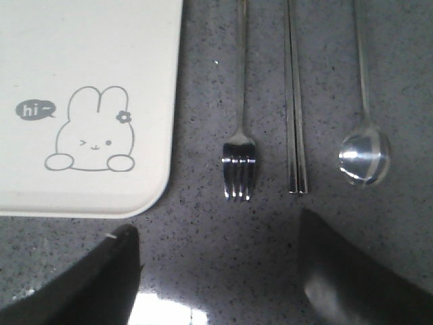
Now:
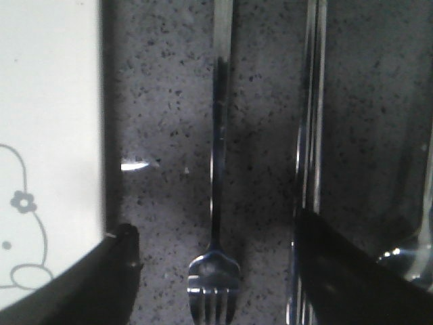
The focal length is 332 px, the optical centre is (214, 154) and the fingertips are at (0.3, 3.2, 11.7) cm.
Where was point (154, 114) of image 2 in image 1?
[203, 72]
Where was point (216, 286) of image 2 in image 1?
[241, 156]
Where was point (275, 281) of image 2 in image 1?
[279, 168]
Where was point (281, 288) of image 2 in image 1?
[284, 172]
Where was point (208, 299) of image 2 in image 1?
[235, 167]
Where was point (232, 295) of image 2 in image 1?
[251, 164]
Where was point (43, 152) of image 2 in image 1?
[139, 89]
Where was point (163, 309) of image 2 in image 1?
[204, 188]
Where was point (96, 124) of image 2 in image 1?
[173, 68]
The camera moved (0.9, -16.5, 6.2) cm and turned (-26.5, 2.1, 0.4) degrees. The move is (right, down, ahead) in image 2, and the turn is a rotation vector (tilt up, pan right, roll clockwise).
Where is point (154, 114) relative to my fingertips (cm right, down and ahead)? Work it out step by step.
Same point in image 1: (203, 72)
Lens distortion: small
With the camera's turn undone = (203, 72) rotated by (26.5, -2.1, -0.4) degrees = (184, -129)
Parallax in y = -129 - 114 = -243 px
Pixels from centre = -129 - 154 = -283 px
Depth = (focal length * move down - pixels from centre * move ahead) / parallax = (332 * (-16.5) - (-283) * 6.2) / (-243) = (-5478 - (-1754.6)) / (-243) = -3723.4 / (-243) = 15.3 cm
Right of the camera = (x - centre x) * depth / focal length = (154 - 214) * 15.3 / 332 = -2.8 cm
Down from the camera = (y - centre y) * depth / focal length = (114 - 154) * 15.3 / 332 = -1.8 cm
Offset = (right, down, depth) - fingertips = (-2.8, -1.8, 15.3) - (0.3, 3.2, 11.7) = (-3.1, -5.0, 3.6) cm
Between the fingers? no
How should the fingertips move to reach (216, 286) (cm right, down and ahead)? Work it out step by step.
Same point in image 1: (241, 156)
Lens distortion: small
With the camera's turn undone = (241, 156) rotated by (26.5, -2.1, -0.4) degrees = (230, -9)
Parallax in y = -9 - 286 = -295 px
Pixels from centre = -9 - 154 = -163 px
Depth = (focal length * move down - pixels from centre * move ahead) / parallax = (332 * (-16.5) - (-163) * 6.2) / (-295) = (-5478 - (-1010.6)) / (-295) = -4467.4 / (-295) = 15.1 cm
Right of the camera = (x - centre x) * depth / focal length = (216 - 214) * 15.1 / 332 = 0.1 cm
Down from the camera = (y - centre y) * depth / focal length = (286 - 154) * 15.1 / 332 = 6.0 cm
Offset = (right, down, depth) - fingertips = (0.1, 6.0, 15.1) - (0.3, 3.2, 11.7) = (-0.2, 2.8, 3.4) cm
Between the fingers? no
